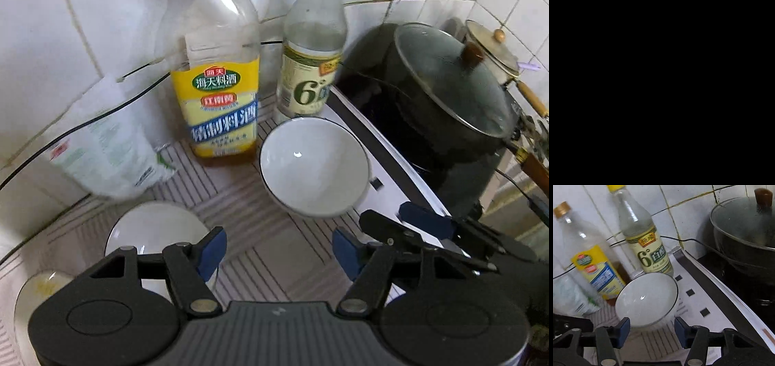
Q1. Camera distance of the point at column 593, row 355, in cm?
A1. 25.5 centimeters

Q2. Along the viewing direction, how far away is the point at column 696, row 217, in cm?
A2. 38.6 centimeters

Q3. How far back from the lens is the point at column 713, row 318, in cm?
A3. 24.3 centimeters

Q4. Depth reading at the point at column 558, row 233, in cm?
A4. 26.4 centimeters

